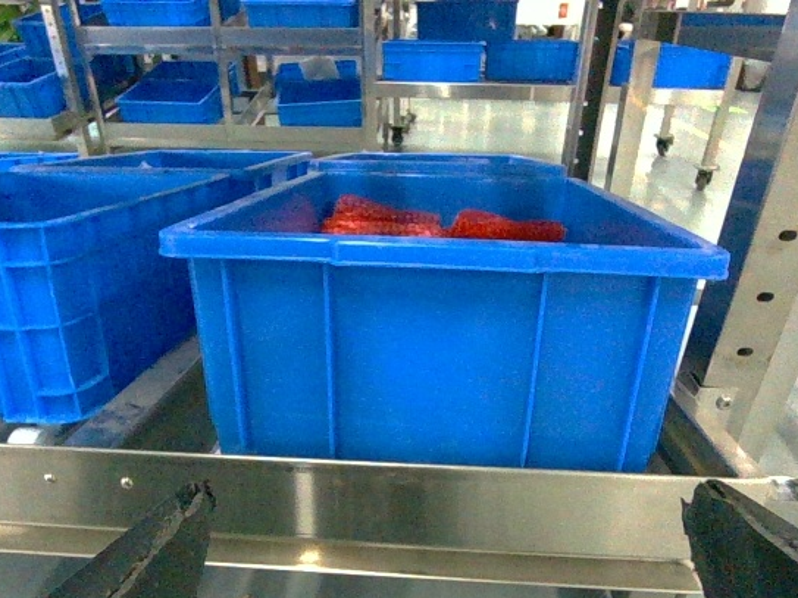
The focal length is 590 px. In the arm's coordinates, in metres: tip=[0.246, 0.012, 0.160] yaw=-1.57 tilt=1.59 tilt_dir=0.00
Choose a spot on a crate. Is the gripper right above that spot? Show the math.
Crate: at (441, 325)
Spot straight below the gripper: below the picture
Offset right in the picture ≈ 0.019 m
Offset up in the picture ≈ 0.268 m
Picture right, in the arm's axes = (cos(yaw), sin(yaw)) = (cos(-1.57), sin(-1.57)) = (0.001, -1.000)
Picture up, in the arm's axes = (-sin(yaw), cos(yaw)) = (1.000, 0.001)
Move = offset right × picture right + offset up × picture up = 0.019 × (0.001, -1.000) + 0.268 × (1.000, 0.001) = (0.268, -0.019) m
New position = tip + move = (0.246, 0.012) + (0.268, -0.019) = (0.514, -0.007) m
Length of the move = √(0.268² + (-0.019)²) = 0.269 m
Lined up (within 0.02 m)? 0.269 ≥ 0.02, so no
